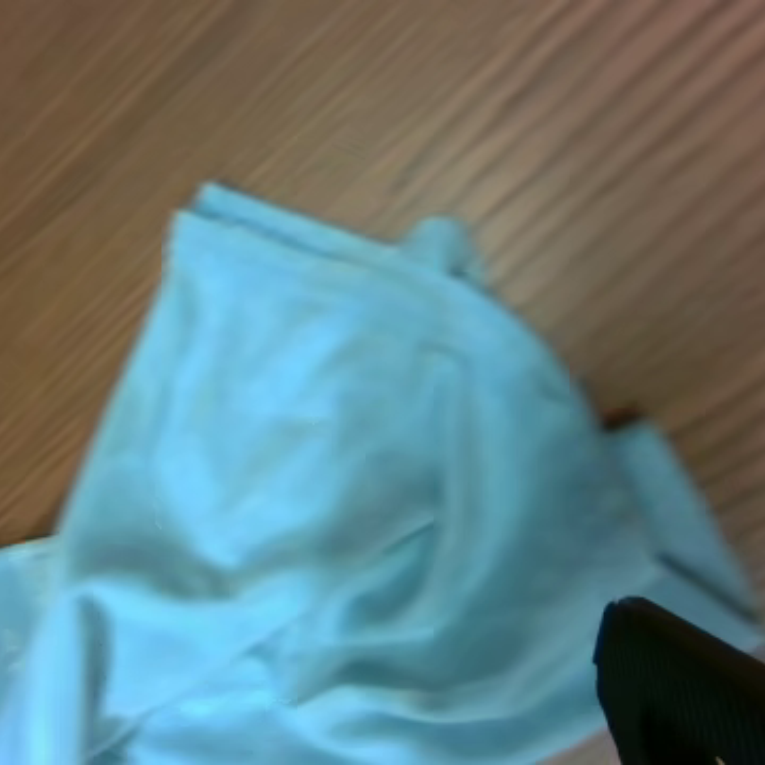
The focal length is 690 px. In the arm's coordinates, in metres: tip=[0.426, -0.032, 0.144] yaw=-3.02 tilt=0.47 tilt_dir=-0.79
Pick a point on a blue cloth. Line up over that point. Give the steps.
Blue cloth: at (366, 521)
Where the gripper would land: (423, 456)
Error right in the image ≈ -0.019 m
Error up in the image ≈ -0.025 m
Image right, in the arm's axes = (cos(yaw), sin(yaw)) = (cos(-3.02), sin(-3.02)) = (-0.993, -0.121)
Image up, in the arm's axes = (-sin(yaw), cos(yaw)) = (0.121, -0.993)
Move = error right · image right + error up · image up = -0.019 · (-0.993, -0.121) + (-0.025) · (0.121, -0.993) = (0.016, 0.027) m
Target = tip + move = (0.426, -0.032) + (0.016, 0.027) = (0.442, -0.005) m
Distance to move = √(0.016² + 0.027²) = 0.031 m
Already lined up (within 0.02 m)? 0.031 ≥ 0.02, so no
